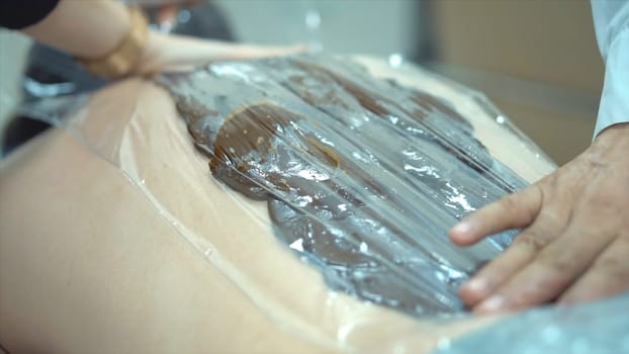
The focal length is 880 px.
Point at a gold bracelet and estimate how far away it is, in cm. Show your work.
Position in the image: (122, 51)
Edge pixels: (100, 76), (147, 20)
Apparent size = sqrt((147 - 100)^2 + (76 - 20)^2) = 73 px
True size ≈ 6.5 cm
Distance from the camera = focal length * true size / apparent size = 880 * 6.5 / 73 = 78.4 cm
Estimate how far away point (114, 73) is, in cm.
79.6
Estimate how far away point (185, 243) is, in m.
0.579
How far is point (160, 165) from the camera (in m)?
0.630
